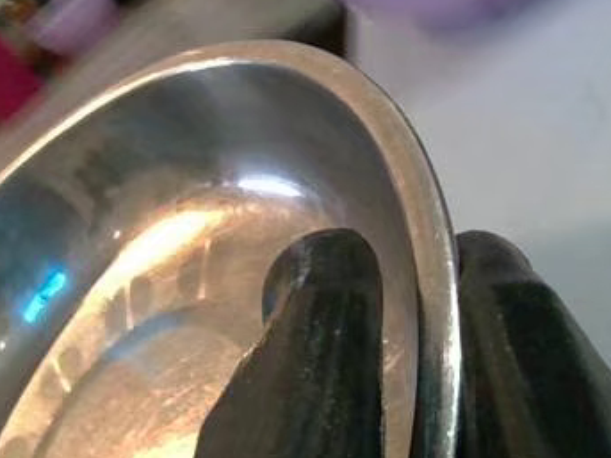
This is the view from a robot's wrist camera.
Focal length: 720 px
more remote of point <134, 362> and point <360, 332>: Point <134, 362>.
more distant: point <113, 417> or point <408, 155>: Point <113, 417>.
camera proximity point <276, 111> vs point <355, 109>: Point <355, 109>.
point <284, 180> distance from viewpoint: 15.7cm.
